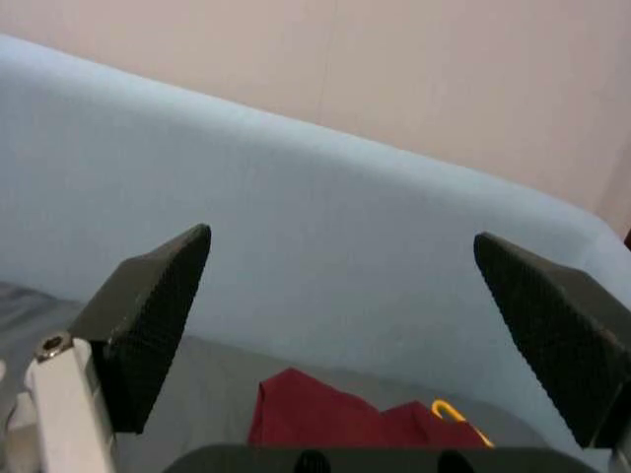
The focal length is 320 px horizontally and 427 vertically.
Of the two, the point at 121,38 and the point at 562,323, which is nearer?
the point at 562,323

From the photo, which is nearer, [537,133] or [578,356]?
[578,356]

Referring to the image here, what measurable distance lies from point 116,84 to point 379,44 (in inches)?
17.97

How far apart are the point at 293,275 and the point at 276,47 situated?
0.339 metres

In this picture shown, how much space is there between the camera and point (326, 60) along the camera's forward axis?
624 mm

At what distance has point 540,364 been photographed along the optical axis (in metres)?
0.092

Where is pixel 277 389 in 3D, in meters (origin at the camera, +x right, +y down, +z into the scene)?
(-0.052, 0.170, 0.479)

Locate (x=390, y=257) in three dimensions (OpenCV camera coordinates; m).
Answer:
(0.123, 0.022, 0.503)

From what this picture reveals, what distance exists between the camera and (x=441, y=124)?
65.6 cm

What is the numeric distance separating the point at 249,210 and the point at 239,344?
19.8 centimetres

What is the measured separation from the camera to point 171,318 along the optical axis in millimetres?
95

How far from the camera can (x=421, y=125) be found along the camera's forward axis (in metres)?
0.657

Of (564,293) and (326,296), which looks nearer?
(564,293)

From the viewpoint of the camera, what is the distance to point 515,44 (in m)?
0.619

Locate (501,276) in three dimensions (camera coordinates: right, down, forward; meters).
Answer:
(0.065, 0.010, 0.109)

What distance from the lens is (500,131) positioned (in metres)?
0.660

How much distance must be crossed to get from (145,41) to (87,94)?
207 millimetres

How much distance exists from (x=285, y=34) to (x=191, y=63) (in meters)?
0.186

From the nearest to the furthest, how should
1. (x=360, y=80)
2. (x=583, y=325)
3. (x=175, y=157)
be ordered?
(x=583, y=325) < (x=175, y=157) < (x=360, y=80)

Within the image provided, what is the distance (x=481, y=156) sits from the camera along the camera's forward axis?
671 millimetres

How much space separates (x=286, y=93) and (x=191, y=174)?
0.848 feet

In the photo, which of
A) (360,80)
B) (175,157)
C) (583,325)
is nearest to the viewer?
(583,325)

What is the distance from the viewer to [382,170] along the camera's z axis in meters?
0.471
